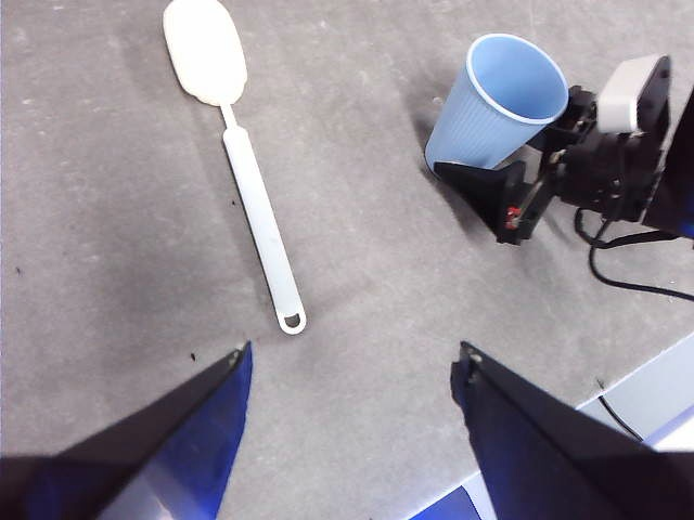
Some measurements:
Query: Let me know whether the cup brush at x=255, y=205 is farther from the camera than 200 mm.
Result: Yes
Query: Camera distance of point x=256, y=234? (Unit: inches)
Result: I'd estimate 14.1 in.
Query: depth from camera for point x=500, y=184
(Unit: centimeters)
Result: Somewhere near 37.8 cm.
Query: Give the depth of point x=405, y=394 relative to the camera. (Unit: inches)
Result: Roughly 13.9 in from the viewpoint.
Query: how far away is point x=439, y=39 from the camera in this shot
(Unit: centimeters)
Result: Somewhere near 52.4 cm.
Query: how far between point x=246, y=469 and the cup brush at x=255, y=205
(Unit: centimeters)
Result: ~18.1 cm
